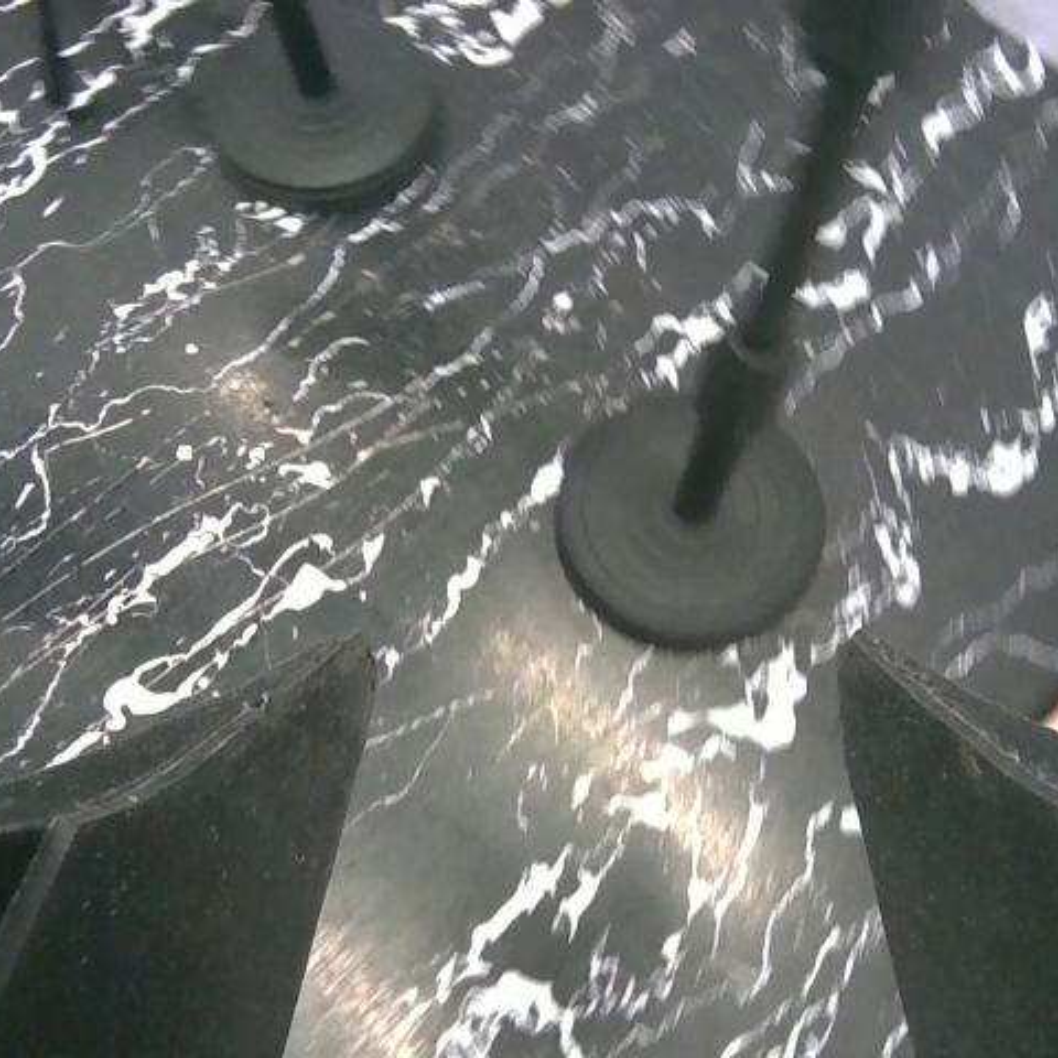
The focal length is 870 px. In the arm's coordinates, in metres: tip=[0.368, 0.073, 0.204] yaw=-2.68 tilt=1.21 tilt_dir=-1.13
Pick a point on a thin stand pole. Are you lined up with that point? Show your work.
Thin stand pole: at (296, 31)
Spot straight below the gripper: (580, 759)
Error right in the picture ≈ -0.124 m
Error up in the picture ≈ 0.291 m
Picture right, in the arm's axes = (cos(yaw), sin(yaw)) = (cos(-2.68), sin(-2.68)) = (-0.895, -0.445)
Picture up, in the arm's axes = (-sin(yaw), cos(yaw)) = (0.445, -0.895)
Move = error right * picture right + error up * picture up = -0.124 * (-0.895, -0.445) + 0.291 * (0.445, -0.895) = (0.240, -0.205) m
New position = tip + move = (0.368, 0.073) + (0.240, -0.205) = (0.608, -0.132) m
Length of the move = sqrt(0.240^2 + (-0.205)^2) = 0.316 m
Lined up (within 0.02 m)? 0.316 >= 0.02, so no
